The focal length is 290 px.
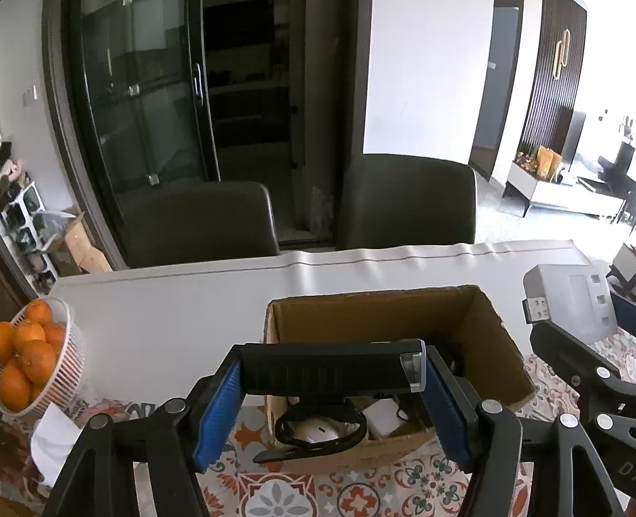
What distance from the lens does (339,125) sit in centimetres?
137.7

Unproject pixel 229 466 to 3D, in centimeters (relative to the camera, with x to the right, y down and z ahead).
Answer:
(-11.3, 25.1, 27.2)

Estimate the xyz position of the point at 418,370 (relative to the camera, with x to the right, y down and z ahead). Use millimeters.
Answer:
(37, 41, 96)

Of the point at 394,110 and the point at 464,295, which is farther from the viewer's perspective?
the point at 394,110

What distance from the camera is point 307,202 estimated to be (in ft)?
5.52

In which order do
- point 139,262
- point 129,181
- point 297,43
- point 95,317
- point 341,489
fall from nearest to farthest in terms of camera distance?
point 341,489, point 95,317, point 139,262, point 297,43, point 129,181

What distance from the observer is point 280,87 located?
259.3cm

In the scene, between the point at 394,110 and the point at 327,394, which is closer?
the point at 327,394

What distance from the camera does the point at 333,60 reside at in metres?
1.16

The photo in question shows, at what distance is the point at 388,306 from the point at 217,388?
0.24 metres

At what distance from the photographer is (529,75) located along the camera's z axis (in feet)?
5.36

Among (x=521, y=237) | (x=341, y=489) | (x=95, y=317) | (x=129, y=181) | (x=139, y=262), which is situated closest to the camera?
(x=341, y=489)

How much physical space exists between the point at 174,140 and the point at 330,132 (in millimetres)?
804

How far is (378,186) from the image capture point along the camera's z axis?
2.308ft

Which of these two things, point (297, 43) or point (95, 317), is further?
point (297, 43)

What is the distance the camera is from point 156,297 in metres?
0.48

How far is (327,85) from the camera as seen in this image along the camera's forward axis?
1.24 m

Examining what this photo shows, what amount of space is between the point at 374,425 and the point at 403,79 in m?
1.30

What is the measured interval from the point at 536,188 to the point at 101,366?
9.248 ft

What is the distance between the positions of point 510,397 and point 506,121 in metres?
2.93

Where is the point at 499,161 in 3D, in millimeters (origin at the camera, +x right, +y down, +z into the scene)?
(1814, -1021, 2369)

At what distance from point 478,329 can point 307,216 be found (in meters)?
1.52

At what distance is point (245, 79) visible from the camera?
2488mm
